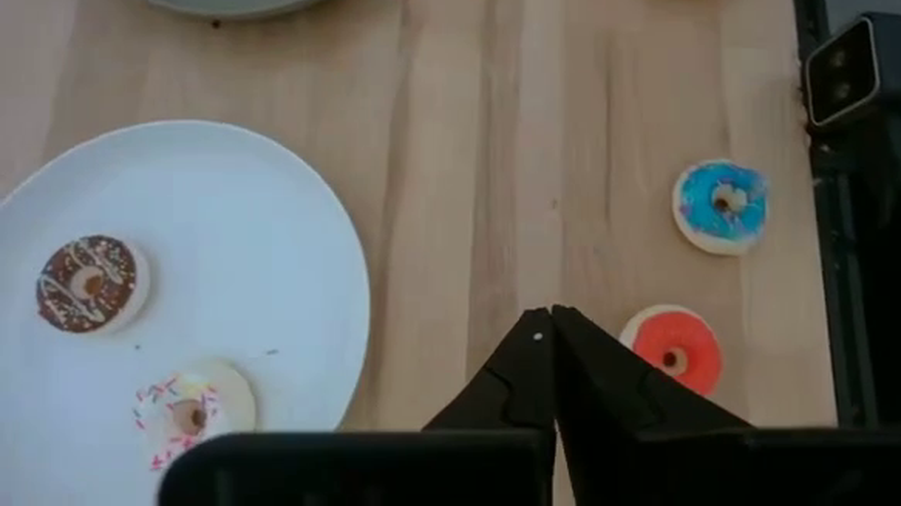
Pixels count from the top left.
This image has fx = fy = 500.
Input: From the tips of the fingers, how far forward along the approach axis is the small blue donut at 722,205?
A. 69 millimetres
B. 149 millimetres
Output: B
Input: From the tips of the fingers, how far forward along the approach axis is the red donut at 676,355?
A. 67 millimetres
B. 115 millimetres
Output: B
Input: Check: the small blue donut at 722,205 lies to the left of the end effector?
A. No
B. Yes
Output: A
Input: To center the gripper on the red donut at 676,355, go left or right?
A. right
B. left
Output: A
